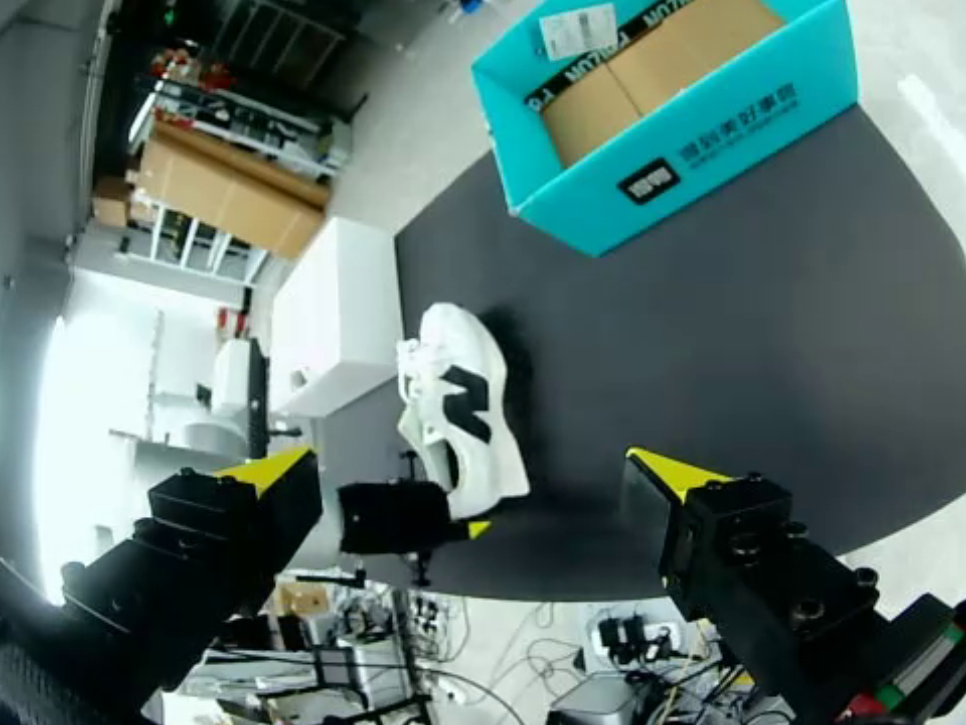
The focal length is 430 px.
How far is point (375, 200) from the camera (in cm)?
281.2
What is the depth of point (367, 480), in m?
0.798
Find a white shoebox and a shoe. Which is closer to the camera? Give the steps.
White shoebox: at (335, 323), depth ≈ 70.8 cm
Shoe: at (455, 429), depth ≈ 46.4 cm
Comparison: 46.4 < 70.8
Answer: shoe
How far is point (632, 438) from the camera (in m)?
0.430
